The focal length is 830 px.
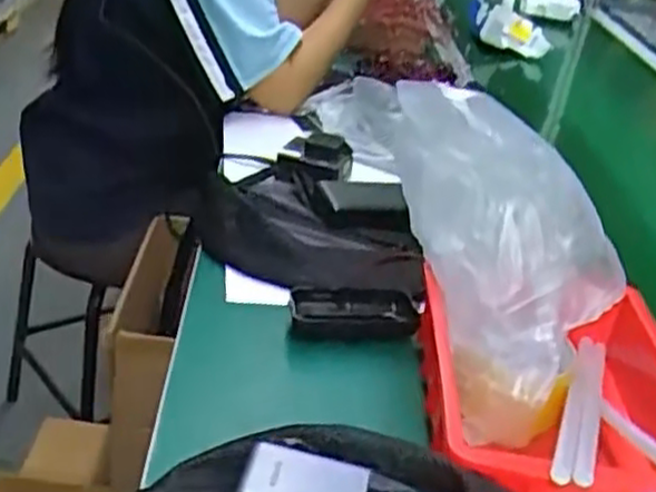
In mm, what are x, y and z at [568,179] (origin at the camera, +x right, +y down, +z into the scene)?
(157, -43, 552)

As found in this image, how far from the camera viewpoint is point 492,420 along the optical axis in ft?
1.881

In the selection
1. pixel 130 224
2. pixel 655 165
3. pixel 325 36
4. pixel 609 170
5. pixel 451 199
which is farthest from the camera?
pixel 609 170

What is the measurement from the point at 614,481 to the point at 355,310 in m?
0.276

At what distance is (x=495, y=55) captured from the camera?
1.571 metres

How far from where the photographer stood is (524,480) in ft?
1.589

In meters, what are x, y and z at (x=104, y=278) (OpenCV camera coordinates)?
(-0.363, 0.053, 1.333)

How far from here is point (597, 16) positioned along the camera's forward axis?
6.805ft

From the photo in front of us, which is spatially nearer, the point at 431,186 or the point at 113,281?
the point at 431,186

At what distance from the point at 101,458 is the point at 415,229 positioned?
85.2cm

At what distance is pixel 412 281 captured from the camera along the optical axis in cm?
78.4

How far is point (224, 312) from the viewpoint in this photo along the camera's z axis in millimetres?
738

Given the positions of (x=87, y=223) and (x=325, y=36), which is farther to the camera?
(x=87, y=223)

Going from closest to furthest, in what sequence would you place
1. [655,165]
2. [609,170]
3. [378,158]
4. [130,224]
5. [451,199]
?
[451,199], [378,158], [130,224], [655,165], [609,170]

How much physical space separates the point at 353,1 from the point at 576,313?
67.9cm

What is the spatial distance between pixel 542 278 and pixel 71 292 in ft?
3.533

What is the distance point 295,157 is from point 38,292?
783mm

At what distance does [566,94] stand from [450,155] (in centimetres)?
166.5

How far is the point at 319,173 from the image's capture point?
0.917 metres

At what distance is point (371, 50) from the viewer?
1321 millimetres

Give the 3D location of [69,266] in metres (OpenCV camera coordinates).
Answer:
(-0.426, 0.034, 1.353)

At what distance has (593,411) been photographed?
556 mm

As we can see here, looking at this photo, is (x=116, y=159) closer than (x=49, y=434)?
Yes
